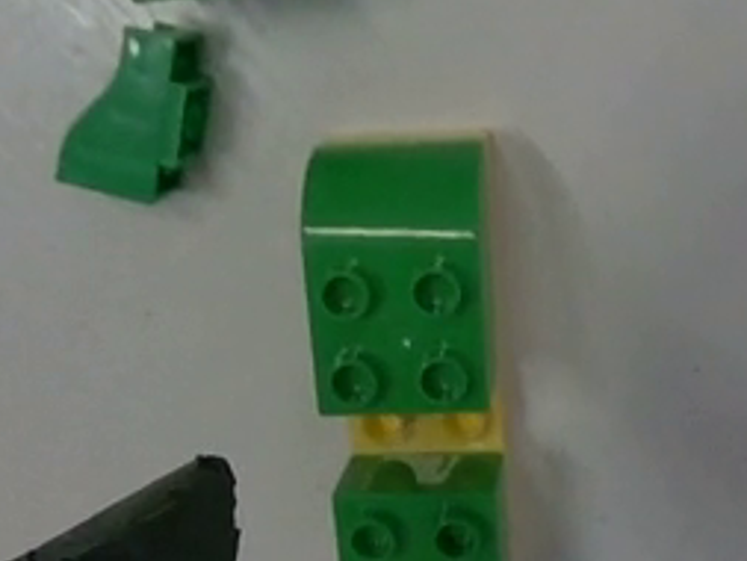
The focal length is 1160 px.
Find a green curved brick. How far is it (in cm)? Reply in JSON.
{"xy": [137, 140], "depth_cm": 21.3}
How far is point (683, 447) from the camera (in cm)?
24.3
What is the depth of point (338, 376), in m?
0.210
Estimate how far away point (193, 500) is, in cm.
13.5
